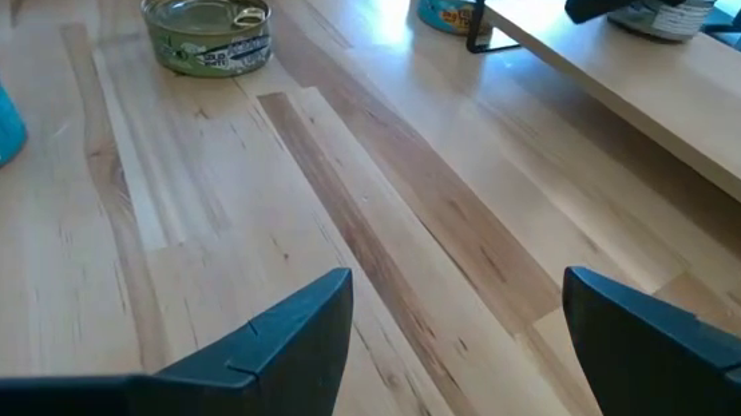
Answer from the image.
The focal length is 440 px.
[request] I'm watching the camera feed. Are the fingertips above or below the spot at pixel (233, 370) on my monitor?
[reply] above
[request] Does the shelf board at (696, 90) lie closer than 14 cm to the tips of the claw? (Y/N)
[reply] N
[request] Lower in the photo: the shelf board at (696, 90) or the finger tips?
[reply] the finger tips
